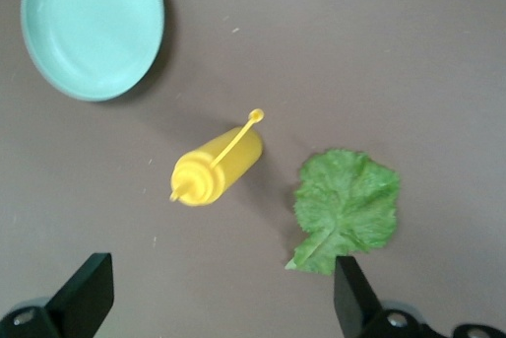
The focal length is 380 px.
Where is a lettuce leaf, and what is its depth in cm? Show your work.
Pixel: (345, 208)
Endpoints: (294, 206), (396, 220)
Size in the image = √((396 - 294)² + (220 - 206)²) = 103 px
Actual size ≈ 10.9 cm
Depth = focal length · actual size / size in the image = 380 · 10.9 / 103 = 40.2 cm
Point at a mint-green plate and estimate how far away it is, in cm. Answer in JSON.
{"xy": [91, 8], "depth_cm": 47.9}
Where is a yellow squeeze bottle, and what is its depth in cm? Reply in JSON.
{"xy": [205, 172], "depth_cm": 31.4}
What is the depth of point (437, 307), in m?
0.429
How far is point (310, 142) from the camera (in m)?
0.438
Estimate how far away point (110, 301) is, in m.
0.146
